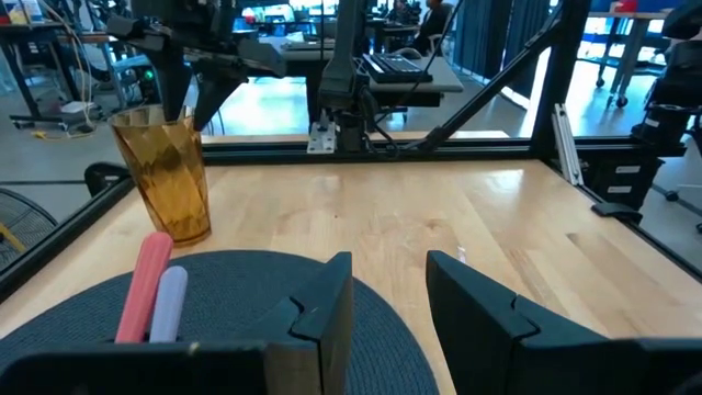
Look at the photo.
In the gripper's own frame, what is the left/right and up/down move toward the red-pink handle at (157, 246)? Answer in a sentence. It's 14.4 centimeters to the left and 5.5 centimeters down.
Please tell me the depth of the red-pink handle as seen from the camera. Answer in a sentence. The camera is 23.9 centimeters from the red-pink handle.
